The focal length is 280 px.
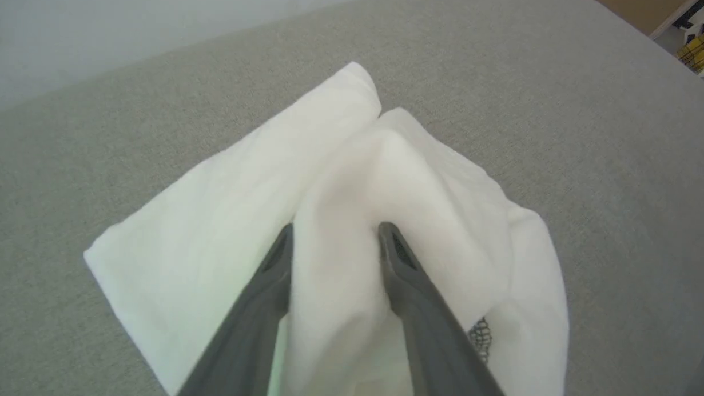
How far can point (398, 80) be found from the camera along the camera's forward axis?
0.27 m

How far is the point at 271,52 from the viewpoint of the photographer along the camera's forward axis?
28.7cm

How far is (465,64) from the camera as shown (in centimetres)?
29.9

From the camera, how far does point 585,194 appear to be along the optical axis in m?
0.23

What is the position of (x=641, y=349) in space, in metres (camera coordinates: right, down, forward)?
(0.198, 0.103, 0.182)

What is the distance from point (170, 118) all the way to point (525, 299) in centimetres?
27.2

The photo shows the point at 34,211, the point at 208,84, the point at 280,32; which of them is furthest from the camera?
the point at 280,32

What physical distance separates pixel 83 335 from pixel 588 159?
39.3cm

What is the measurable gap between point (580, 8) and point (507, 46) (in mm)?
261

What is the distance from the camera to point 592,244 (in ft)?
0.69

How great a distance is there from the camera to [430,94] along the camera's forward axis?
0.27 meters

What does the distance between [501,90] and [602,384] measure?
253mm

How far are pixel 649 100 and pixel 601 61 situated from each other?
0.08m

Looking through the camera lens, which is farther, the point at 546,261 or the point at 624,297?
the point at 624,297

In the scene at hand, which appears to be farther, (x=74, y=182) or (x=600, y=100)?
(x=600, y=100)

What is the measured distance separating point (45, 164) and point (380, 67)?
0.29 m

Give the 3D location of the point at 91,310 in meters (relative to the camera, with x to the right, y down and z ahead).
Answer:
(-0.146, 0.063, 0.151)

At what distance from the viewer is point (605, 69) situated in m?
0.34

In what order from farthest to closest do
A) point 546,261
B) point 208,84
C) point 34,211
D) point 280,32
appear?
point 280,32 > point 208,84 > point 34,211 > point 546,261

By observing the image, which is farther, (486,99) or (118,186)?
(486,99)

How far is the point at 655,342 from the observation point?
185mm

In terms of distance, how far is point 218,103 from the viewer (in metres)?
0.24

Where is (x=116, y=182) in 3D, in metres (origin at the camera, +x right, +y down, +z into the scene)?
(-0.166, -0.011, 0.192)
